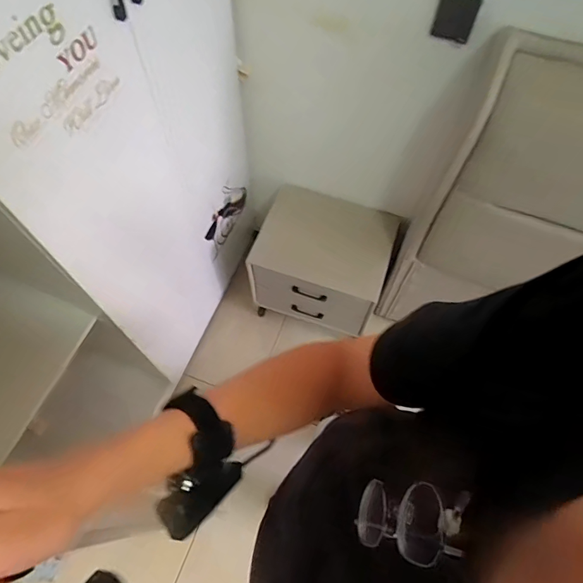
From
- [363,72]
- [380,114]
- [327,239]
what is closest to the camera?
[363,72]

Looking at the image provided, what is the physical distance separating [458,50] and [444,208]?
0.370 metres

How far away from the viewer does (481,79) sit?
1064 mm

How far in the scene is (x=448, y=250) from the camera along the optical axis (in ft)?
3.974

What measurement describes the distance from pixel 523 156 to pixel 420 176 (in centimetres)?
71.3

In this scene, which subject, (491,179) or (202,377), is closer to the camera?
(491,179)

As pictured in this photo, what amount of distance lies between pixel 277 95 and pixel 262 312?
0.830 metres

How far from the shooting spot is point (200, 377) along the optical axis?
5.098 ft

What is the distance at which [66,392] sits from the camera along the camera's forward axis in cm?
140.7

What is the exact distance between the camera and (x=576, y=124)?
2.865 feet

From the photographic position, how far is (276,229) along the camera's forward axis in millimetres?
1417

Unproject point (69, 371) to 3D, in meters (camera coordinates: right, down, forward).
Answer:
(-0.755, 0.272, 1.380)

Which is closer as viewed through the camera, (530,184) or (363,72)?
(530,184)

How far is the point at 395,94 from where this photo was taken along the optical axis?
46.16 inches

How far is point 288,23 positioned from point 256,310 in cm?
106.8

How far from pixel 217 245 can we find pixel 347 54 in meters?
0.720

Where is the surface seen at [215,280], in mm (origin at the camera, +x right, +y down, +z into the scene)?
(-267, -39, 1434)

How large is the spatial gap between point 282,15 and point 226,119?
409mm

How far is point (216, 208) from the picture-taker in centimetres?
133.0

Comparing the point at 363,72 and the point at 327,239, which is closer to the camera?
the point at 363,72

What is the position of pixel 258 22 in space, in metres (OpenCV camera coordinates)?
(-0.086, -0.700, 1.057)

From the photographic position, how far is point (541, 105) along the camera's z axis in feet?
2.831

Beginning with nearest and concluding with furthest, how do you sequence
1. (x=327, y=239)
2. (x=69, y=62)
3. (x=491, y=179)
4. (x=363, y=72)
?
(x=69, y=62)
(x=491, y=179)
(x=363, y=72)
(x=327, y=239)
